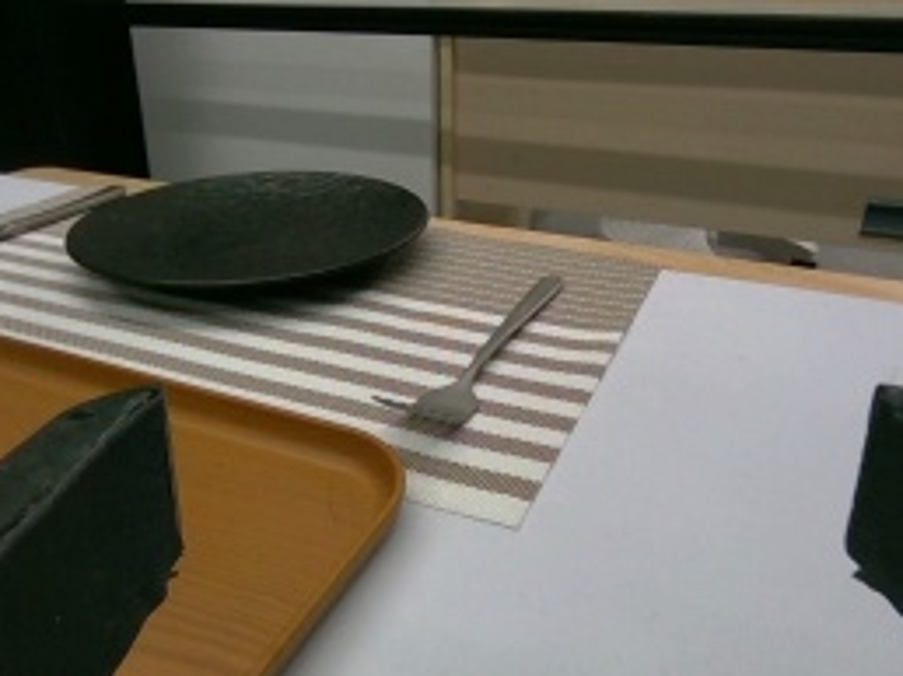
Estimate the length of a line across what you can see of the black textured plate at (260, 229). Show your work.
Actual size ≈ 20.1 cm
Edge pixels: (68, 248), (426, 212)
Size in the image = sqrt((426 - 68)^2 + (248 - 212)^2) = 360 px
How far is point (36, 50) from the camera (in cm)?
134.9
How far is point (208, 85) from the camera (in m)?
1.662
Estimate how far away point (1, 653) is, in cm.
6.1
